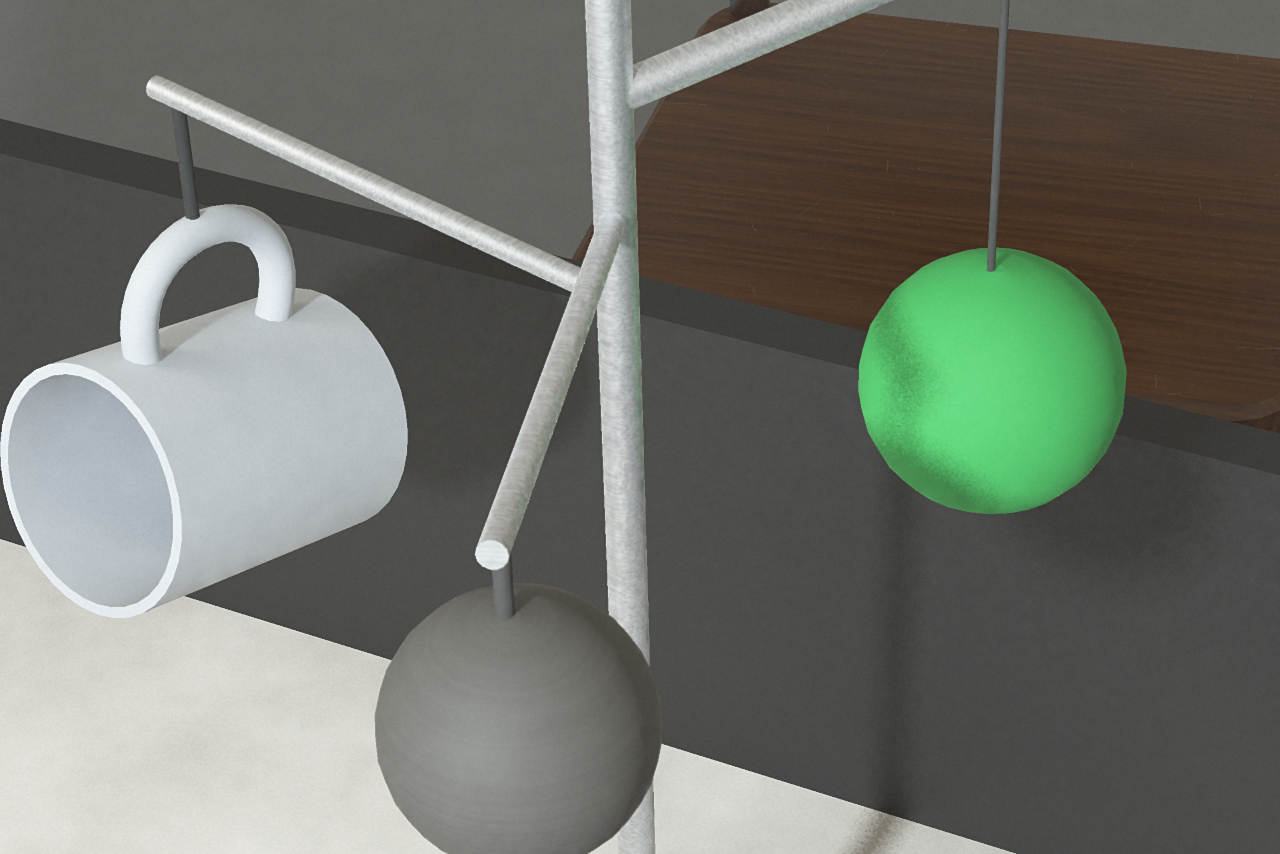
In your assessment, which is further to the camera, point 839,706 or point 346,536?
point 346,536

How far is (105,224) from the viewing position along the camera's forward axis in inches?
40.52

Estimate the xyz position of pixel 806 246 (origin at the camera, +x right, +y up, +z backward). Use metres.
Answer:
(0.101, 0.110, -1.818)

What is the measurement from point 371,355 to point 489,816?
28.9 cm

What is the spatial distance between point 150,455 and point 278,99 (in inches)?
82.89

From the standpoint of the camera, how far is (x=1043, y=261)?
74.1 cm

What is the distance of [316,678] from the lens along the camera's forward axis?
1.079 m

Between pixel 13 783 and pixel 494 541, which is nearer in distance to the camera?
pixel 494 541

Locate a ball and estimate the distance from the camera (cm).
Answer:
[518, 725], 55.0 cm

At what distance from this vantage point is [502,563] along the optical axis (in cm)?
54.4

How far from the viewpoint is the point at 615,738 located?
0.557 meters

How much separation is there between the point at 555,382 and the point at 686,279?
119.6cm

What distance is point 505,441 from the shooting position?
1.000 metres

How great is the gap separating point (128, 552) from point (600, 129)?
23.2 centimetres

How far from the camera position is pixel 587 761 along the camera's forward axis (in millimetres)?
554

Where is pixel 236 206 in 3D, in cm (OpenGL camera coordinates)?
(-10.7, 5.8, -79.2)

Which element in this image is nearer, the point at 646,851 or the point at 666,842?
the point at 646,851

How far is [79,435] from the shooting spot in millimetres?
825
